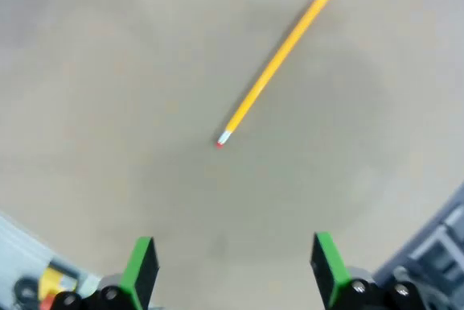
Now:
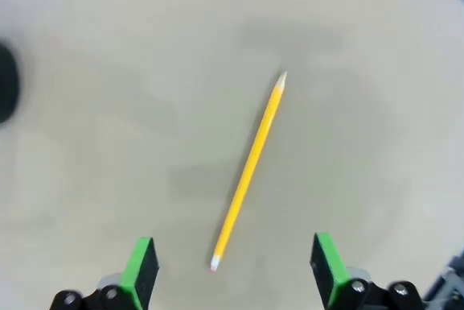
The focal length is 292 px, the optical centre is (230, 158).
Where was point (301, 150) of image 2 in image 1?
[332, 49]
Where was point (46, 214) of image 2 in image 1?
[59, 58]
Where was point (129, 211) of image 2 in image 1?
[152, 65]
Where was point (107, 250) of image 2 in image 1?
[112, 107]
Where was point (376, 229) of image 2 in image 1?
[378, 154]
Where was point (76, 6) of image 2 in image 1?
out of view
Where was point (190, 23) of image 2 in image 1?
out of view
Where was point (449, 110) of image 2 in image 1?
[460, 69]
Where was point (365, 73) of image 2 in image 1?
[399, 5]
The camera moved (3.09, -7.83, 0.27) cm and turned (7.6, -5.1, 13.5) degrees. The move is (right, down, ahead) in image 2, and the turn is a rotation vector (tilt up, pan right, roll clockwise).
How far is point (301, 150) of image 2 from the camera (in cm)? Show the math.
Same point in image 1: (332, 49)
Lens distortion: too large to triangulate
Depth by eye ≈ 23.4 cm
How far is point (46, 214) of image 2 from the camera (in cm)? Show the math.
Same point in image 1: (59, 58)
Lens distortion: too large to triangulate
Depth by eye ≈ 24.2 cm
